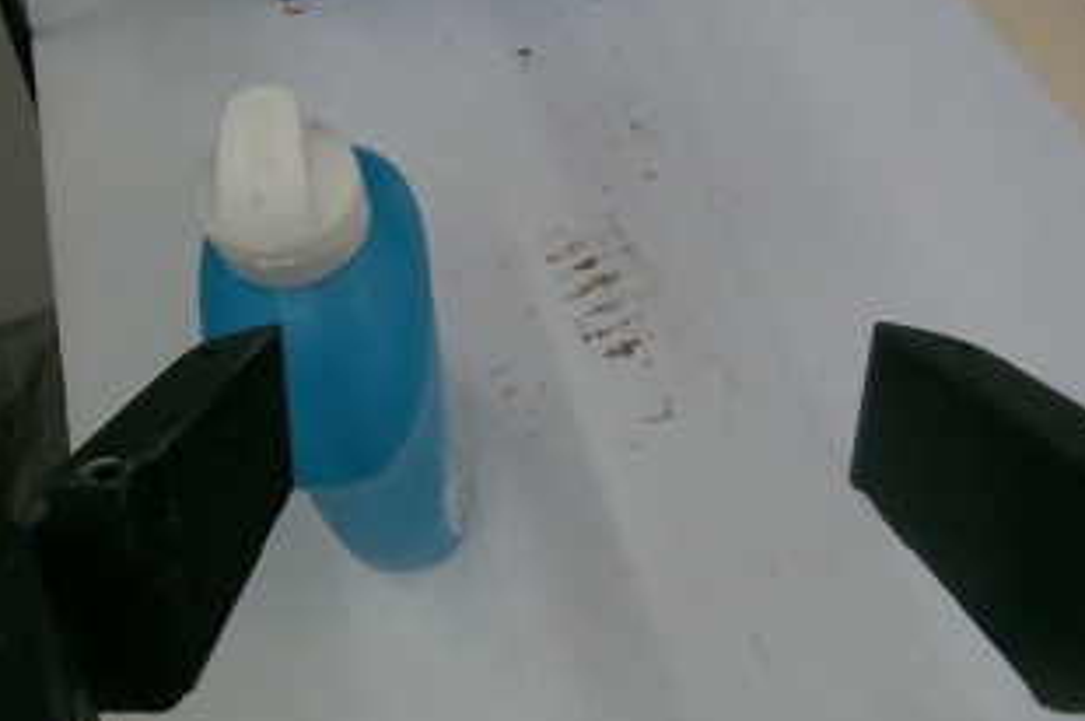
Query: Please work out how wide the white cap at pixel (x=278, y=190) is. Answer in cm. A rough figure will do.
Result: 3 cm
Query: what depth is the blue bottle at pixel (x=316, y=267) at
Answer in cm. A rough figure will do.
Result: 15 cm
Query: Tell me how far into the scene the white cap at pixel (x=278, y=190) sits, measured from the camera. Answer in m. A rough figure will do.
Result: 0.14 m
